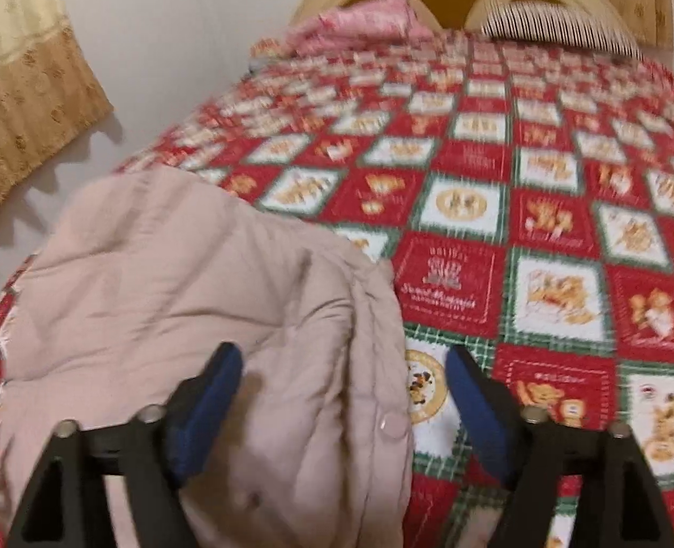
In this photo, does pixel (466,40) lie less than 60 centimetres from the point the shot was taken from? No
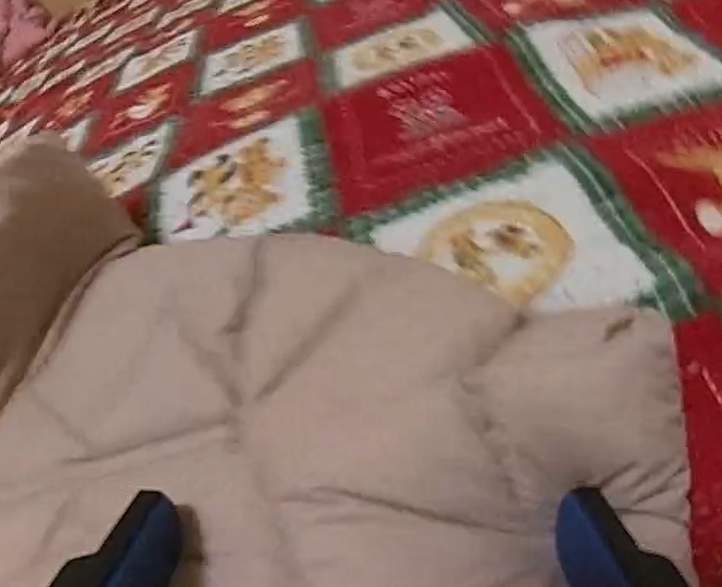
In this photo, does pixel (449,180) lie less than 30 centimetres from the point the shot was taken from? Yes
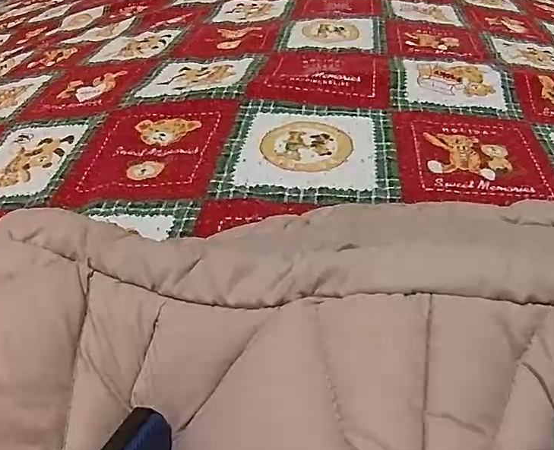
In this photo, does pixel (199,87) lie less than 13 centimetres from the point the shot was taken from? No
